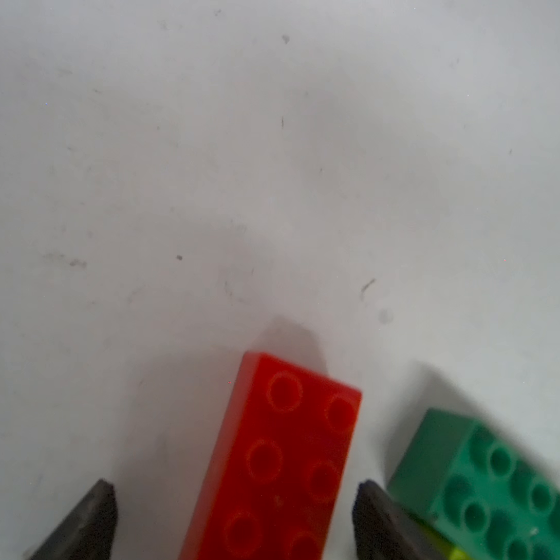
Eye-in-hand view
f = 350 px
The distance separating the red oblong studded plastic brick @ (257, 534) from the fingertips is 0.014m.
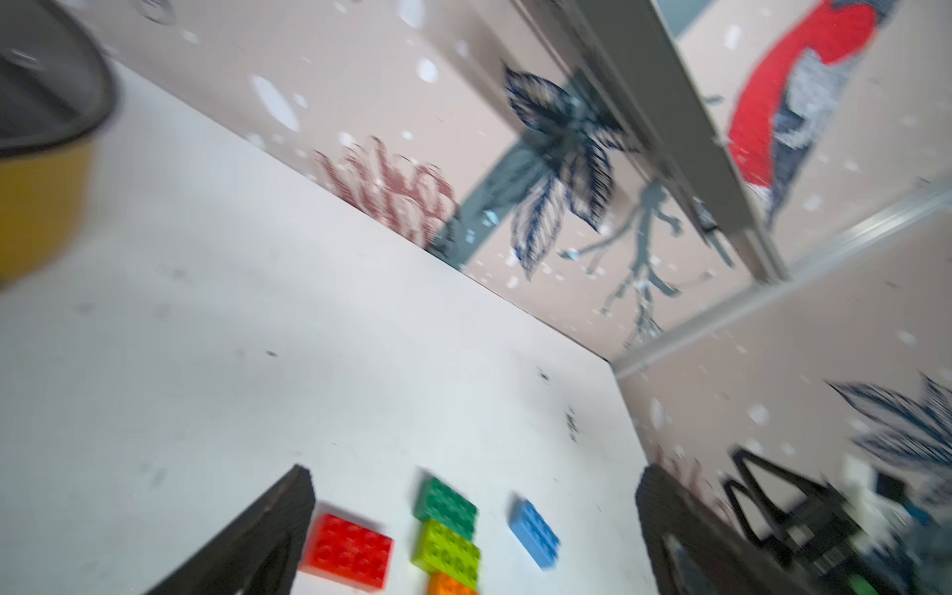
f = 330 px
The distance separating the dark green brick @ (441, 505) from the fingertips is 0.271m.
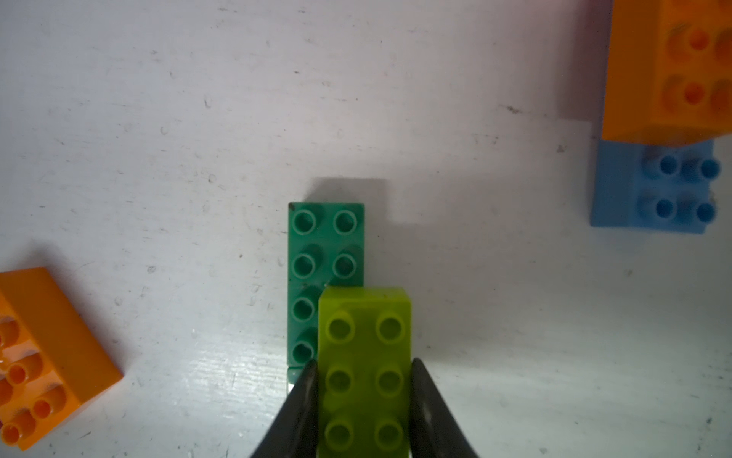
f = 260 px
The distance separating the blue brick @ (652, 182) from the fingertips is 0.127m.
